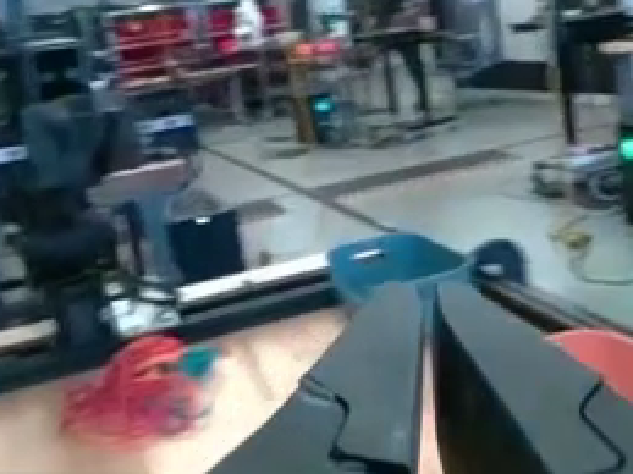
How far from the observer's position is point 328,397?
73 millimetres

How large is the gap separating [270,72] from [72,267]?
3.92m

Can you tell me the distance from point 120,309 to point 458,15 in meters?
4.09

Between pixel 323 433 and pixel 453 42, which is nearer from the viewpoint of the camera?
pixel 323 433

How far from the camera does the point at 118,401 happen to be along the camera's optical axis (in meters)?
0.63

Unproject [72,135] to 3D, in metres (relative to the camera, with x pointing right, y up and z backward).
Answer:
(-0.172, 0.072, -0.565)

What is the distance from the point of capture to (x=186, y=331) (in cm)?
75.1

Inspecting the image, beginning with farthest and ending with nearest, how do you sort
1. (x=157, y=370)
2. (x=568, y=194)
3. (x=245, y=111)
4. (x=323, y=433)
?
(x=245, y=111), (x=568, y=194), (x=157, y=370), (x=323, y=433)

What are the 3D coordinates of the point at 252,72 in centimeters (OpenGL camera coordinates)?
(-35.9, 93.8, -449.5)

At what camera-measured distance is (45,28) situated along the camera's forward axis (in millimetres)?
627

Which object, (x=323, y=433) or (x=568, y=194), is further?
(x=568, y=194)

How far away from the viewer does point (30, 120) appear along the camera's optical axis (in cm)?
56.1

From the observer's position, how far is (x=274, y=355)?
0.70 m

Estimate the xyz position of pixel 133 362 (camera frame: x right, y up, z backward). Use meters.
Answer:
(-0.146, -0.100, -0.646)

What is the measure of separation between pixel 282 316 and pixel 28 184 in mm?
297

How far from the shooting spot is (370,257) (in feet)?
2.56

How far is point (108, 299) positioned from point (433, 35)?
13.549 feet

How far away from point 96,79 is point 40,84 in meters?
0.05

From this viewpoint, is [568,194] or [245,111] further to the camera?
[245,111]

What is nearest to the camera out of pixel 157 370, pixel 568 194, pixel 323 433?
pixel 323 433

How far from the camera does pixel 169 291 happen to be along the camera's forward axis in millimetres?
787

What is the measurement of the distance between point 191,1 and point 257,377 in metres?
3.98

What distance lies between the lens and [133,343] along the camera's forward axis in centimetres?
66.9
